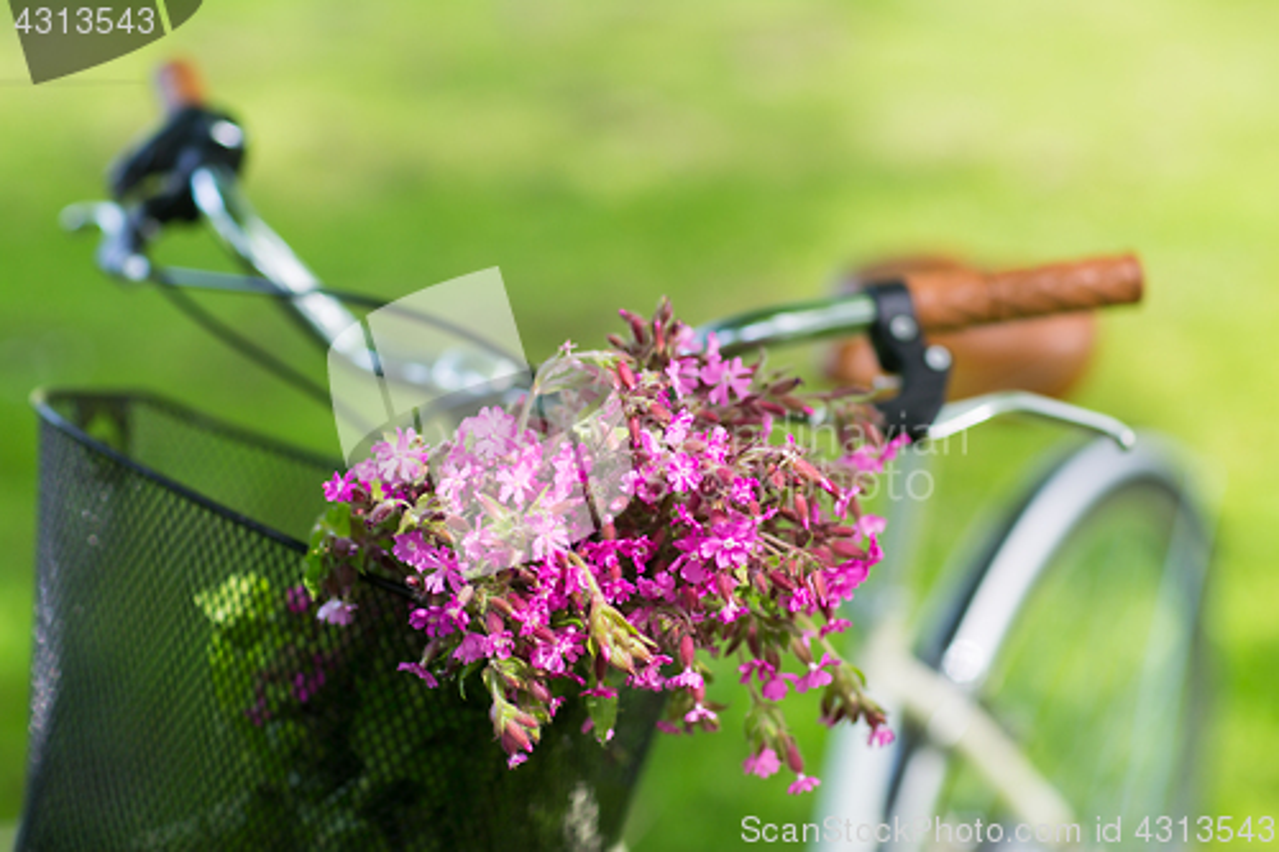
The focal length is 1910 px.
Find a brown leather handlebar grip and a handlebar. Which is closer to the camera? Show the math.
Brown leather handlebar grip: pixel (1021, 290), depth ≈ 90.8 cm
Handlebar: pixel (333, 323), depth ≈ 101.0 cm
Comparison: 90.8 < 101.0
Closer to the camera: brown leather handlebar grip
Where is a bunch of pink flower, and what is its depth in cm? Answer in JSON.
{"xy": [625, 543], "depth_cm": 68.5}
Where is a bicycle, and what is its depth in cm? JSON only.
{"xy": [277, 525], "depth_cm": 87.5}
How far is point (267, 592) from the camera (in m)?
0.73
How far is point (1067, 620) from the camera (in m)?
1.44
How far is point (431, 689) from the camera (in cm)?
72.0
